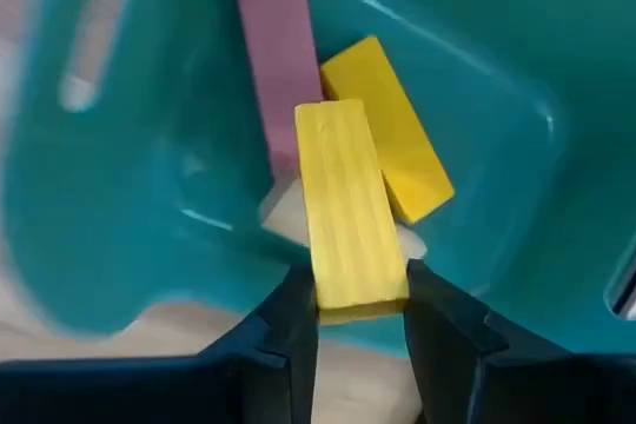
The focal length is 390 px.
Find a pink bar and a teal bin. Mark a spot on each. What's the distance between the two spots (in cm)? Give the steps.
Pink bar: pixel (277, 74), depth: about 13.3 cm
Teal bin: pixel (549, 84), depth: about 17.3 cm
Gap across the image: about 11.9 cm
Depth gap = 17.3 - 13.3 = 4.0 cm
Total distance = sqrt(gap across the image^2 + depth gap^2) = sqrt(11.9^2 + 4.0^2) = 12.6 cm
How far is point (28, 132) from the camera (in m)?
0.144
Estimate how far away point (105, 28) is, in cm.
14.2
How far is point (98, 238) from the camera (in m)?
0.158
